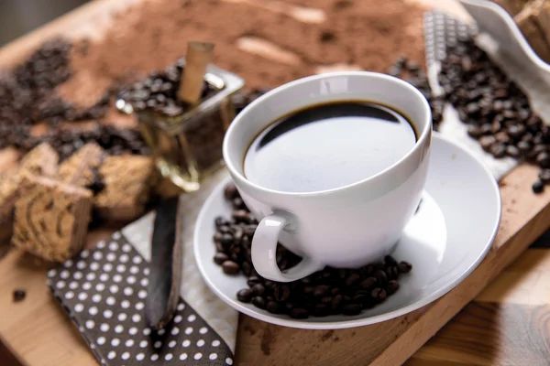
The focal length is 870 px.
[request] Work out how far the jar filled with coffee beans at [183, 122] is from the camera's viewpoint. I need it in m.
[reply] about 0.526m
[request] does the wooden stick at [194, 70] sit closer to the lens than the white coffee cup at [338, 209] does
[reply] no
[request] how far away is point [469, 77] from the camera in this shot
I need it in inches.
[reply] about 22.3in
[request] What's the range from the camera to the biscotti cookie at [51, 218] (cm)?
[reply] about 51.1cm
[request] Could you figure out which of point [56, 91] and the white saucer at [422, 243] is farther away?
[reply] point [56, 91]
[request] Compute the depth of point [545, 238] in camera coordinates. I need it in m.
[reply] about 0.478m
